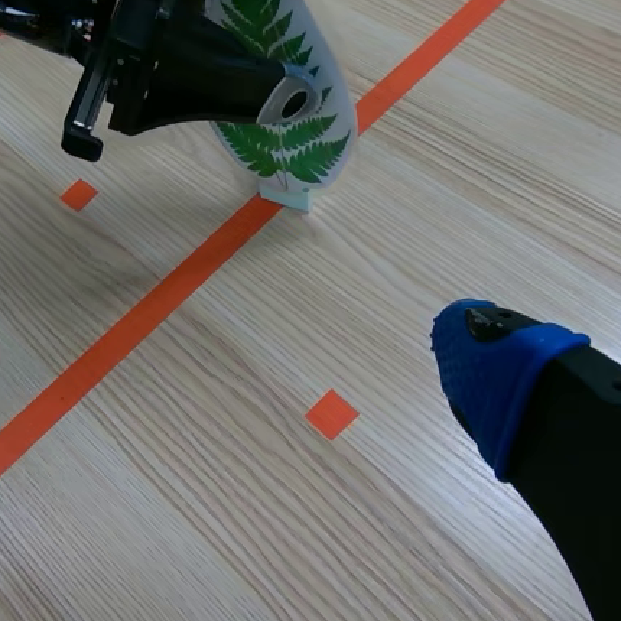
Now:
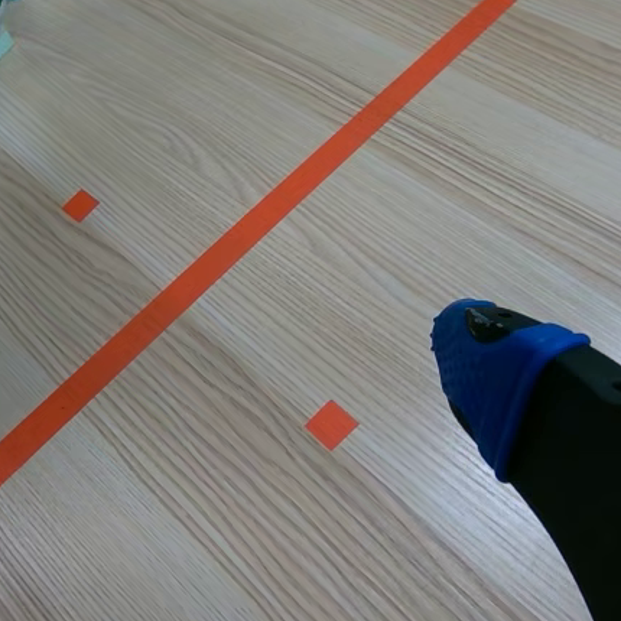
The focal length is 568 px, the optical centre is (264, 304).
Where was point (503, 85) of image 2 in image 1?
[505, 73]
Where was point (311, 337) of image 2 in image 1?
[311, 327]
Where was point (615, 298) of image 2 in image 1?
[618, 287]
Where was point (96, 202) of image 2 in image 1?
[94, 192]
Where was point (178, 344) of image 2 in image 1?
[177, 334]
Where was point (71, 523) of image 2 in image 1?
[71, 513]
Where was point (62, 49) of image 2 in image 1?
hidden
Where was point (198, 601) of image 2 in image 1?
[198, 590]
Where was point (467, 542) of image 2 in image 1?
[467, 531]
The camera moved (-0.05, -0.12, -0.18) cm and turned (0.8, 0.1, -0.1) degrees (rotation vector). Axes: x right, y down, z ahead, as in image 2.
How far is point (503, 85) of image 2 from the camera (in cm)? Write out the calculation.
In image 1: (505, 73)
Lens distortion: small
With the camera's turn undone = (505, 73) rotated by (-0.8, -0.1, 0.1) degrees = (503, 83)
Parallax in y = 83 - 85 = -2 px, too small to triangulate
Depth by eye: about 39.2 cm
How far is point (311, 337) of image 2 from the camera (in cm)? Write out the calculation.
In image 1: (311, 327)
Lens distortion: small
With the camera's turn undone = (311, 327) rotated by (-0.8, -0.1, 0.1) degrees = (310, 335)
Parallax in y = 335 - 337 = -2 px, too small to triangulate
Depth by eye: about 31.8 cm
